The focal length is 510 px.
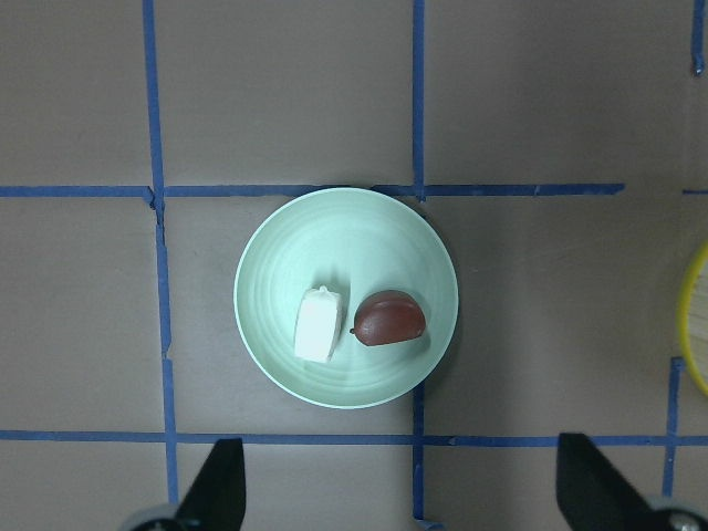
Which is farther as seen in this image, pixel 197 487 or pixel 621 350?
pixel 621 350

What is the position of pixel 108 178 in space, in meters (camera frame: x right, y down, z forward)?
(-0.232, -0.083, 0.479)

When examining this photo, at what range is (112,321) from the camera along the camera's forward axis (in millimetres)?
494

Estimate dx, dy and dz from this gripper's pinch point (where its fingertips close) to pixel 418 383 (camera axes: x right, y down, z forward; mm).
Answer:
(43, 47, 303)

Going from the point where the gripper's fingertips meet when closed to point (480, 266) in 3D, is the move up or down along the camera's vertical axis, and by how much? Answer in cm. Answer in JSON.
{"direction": "up", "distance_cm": 5.9}

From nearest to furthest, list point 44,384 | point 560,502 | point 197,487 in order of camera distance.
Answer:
1. point 197,487
2. point 560,502
3. point 44,384

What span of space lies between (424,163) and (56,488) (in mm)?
485

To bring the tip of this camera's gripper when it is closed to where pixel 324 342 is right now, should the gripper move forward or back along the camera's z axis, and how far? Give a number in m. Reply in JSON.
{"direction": "forward", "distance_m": 0.282}

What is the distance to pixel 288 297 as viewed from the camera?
483mm

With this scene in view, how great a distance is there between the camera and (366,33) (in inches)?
18.08

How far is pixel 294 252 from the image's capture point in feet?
1.569

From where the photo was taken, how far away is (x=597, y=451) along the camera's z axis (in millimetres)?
135

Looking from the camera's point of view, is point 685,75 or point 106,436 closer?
point 685,75

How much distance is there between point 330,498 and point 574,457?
422 mm

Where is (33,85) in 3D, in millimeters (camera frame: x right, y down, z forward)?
(-298, -168, 471)

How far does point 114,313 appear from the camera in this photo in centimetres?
49.3

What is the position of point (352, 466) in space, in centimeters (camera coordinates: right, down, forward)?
(-0.5, 19.5, 50.4)

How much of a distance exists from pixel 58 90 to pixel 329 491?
1.508 ft

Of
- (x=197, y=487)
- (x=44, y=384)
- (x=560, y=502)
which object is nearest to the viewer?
(x=197, y=487)

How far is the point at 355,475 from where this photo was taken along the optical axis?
1.657ft

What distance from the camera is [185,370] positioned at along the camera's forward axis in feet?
1.631

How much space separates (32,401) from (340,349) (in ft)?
1.015

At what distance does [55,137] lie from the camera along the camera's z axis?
476mm

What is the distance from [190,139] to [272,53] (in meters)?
0.108

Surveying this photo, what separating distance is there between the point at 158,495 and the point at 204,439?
0.076 metres

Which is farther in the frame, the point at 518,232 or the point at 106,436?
the point at 106,436

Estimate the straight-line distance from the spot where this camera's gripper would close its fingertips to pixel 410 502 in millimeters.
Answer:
391
